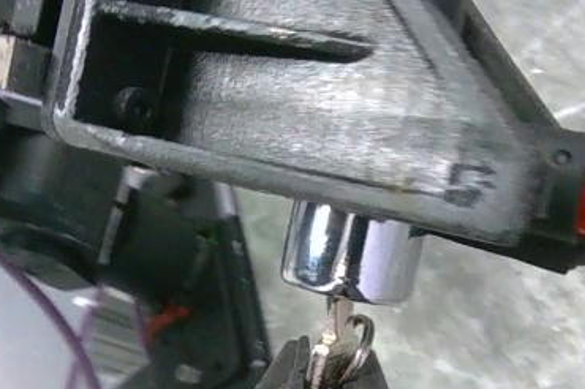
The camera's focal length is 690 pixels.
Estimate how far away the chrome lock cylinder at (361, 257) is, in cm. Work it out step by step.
True size ≈ 2.4 cm
Edge pixels: (285, 241), (416, 270)
Apparent size = √((416 - 285)² + (270 - 241)²) = 134 px
Distance = focal length · true size / apparent size = 690 · 2.4 / 134 = 12.4 cm
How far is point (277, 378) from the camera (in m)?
0.118
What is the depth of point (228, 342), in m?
0.402
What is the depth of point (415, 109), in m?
0.098
